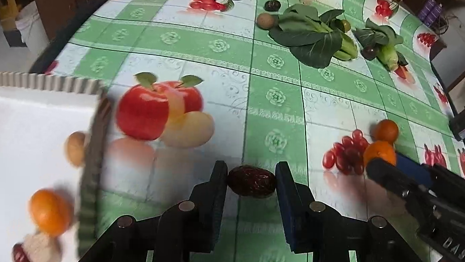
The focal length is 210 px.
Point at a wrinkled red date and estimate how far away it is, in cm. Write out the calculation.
Location: (246, 180)
Opposite edges: (249, 196), (253, 166)
Apparent span = √((253 − 249)² + (196 − 166)²) = 30 px
Actual span ≈ 1.8 cm
Depth = focal length × actual span ÷ apparent span = 210 × 1.8 ÷ 30 = 12.6 cm
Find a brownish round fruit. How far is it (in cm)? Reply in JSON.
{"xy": [386, 130], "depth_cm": 19.2}
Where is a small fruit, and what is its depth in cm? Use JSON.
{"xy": [379, 148], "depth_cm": 14.1}
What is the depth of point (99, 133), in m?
0.126
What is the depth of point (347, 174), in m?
0.182
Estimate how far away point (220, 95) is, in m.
0.192
